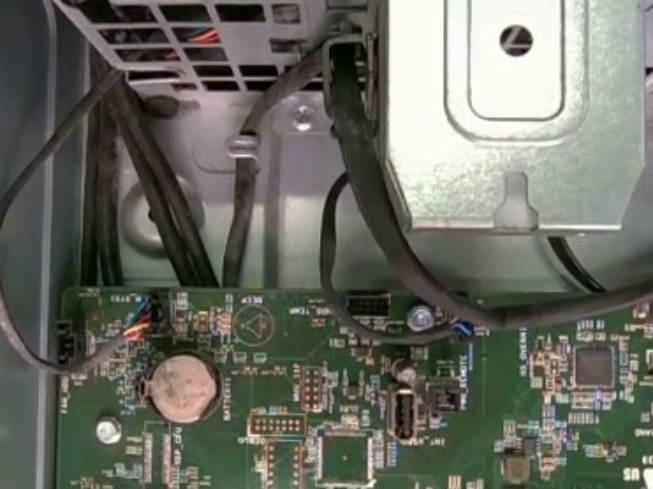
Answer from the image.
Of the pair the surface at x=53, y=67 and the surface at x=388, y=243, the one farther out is the surface at x=53, y=67.
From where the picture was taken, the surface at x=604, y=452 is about 20.6 cm away.
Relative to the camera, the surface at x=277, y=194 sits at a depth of 23.0 cm.
